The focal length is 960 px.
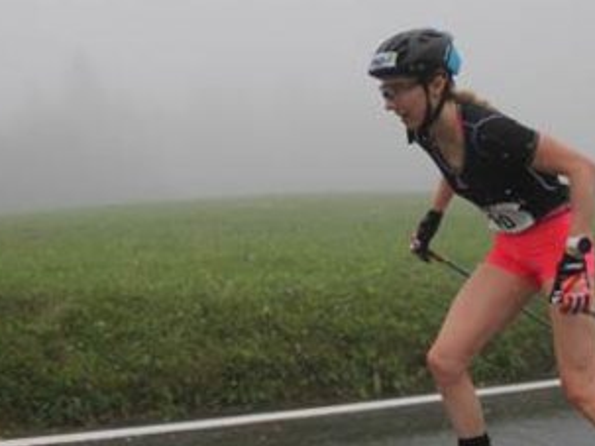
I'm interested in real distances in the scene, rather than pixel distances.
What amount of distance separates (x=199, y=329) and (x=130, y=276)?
2.85 meters

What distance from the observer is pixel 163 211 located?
3305 cm

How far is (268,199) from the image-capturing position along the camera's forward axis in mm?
40917

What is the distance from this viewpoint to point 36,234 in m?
22.1

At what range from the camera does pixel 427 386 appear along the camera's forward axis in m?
8.93

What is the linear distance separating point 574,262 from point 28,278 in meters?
8.04

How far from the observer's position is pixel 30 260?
13716mm

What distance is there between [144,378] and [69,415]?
2.51 feet

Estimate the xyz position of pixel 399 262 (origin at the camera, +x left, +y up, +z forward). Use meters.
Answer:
(-1.52, -0.59, 14.28)

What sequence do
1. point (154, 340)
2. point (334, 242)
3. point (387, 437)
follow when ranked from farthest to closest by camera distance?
point (334, 242) > point (154, 340) > point (387, 437)

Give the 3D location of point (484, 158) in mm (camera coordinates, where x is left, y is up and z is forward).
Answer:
(-934, 324, 4808)

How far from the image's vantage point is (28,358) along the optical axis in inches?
315

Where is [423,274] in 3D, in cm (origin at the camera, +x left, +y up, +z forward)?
(-166, -68, 1269)

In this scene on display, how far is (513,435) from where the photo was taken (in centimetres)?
721

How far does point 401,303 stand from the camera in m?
10.4

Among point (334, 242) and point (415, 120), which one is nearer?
point (415, 120)

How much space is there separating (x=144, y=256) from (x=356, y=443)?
8319mm

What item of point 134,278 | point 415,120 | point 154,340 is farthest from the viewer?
point 134,278

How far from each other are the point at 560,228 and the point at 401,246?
1259 centimetres

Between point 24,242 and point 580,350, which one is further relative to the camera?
point 24,242

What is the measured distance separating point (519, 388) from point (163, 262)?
250 inches

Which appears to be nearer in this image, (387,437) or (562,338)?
(562,338)

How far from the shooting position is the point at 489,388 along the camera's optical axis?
348 inches
